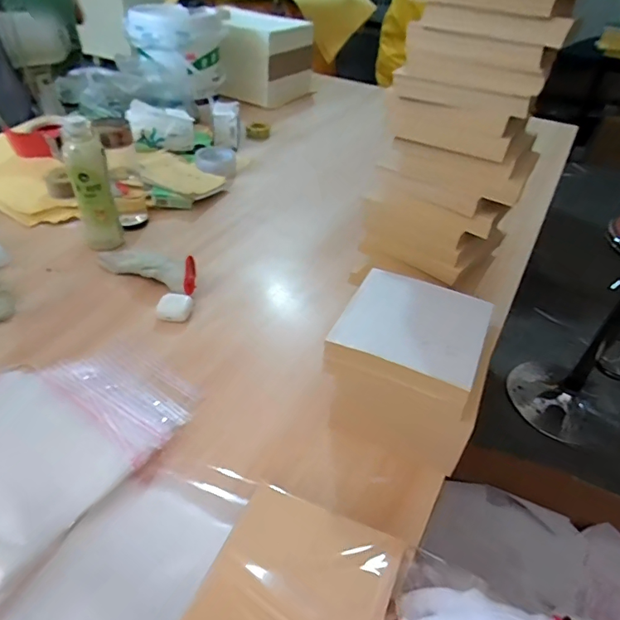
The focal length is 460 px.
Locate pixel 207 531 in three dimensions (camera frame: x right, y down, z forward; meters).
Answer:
(-0.101, 0.219, 0.458)

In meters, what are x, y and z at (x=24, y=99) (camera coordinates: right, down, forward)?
(-0.765, -0.565, 1.240)

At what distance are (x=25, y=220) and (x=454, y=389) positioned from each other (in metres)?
0.823

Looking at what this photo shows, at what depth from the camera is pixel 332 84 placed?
5.055 ft

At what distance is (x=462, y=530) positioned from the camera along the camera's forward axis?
0.909 m

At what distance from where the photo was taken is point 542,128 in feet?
4.535

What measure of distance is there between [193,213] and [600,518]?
975mm

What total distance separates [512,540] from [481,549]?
69 mm

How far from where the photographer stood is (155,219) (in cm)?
89.6

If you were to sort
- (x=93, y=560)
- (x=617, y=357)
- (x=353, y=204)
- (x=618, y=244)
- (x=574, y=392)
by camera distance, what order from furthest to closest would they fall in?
(x=617, y=357), (x=574, y=392), (x=618, y=244), (x=353, y=204), (x=93, y=560)

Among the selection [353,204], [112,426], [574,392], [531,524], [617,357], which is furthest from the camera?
[617,357]

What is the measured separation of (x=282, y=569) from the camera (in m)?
0.408

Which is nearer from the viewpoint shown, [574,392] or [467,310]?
[467,310]

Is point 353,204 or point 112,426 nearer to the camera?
point 112,426

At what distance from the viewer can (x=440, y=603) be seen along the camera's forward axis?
363 millimetres

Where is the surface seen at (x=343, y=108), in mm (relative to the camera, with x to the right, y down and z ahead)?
(112, -672, 1549)

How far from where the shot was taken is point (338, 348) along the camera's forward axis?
0.477 metres

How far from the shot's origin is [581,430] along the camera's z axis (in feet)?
4.949

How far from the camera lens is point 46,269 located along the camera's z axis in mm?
755

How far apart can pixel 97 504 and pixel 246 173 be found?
2.595ft

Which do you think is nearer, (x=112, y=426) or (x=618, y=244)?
(x=112, y=426)

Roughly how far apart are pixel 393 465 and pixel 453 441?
0.075 m

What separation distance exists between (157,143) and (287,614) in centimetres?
100.5
